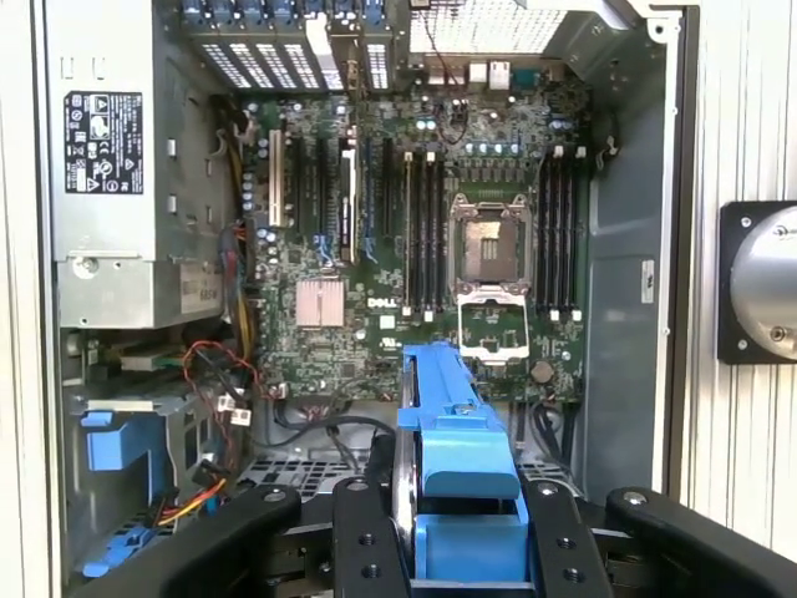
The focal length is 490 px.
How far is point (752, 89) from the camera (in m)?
0.468
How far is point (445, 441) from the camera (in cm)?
9.7
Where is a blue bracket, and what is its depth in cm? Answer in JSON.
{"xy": [115, 449], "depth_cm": 33.0}
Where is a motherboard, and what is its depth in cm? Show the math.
Position in the image: (419, 217)
Opposite edges: (253, 239), (585, 239)
Size in pixels = 585 - 253 = 332 px
Physical size ~ 31.1 cm
Distance from the camera = focal length * physical size / size in pixels = 490 * 31.1 / 332 = 45.9 cm
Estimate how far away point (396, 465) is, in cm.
11.2
